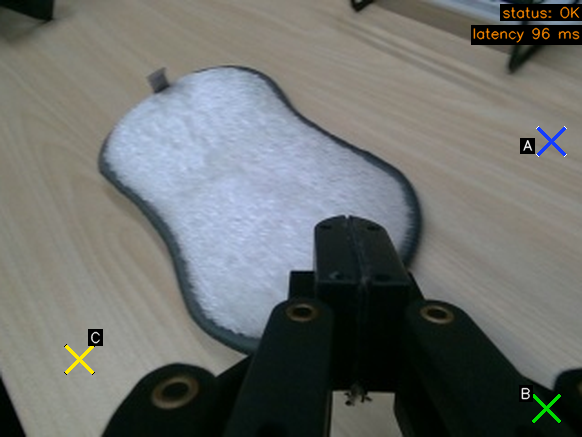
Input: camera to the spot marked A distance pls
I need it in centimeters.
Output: 16.8 cm
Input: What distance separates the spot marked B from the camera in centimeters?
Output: 4.7 cm
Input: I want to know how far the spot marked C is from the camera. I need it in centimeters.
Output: 16.1 cm
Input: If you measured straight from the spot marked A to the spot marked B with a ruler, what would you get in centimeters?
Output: 15.7 cm
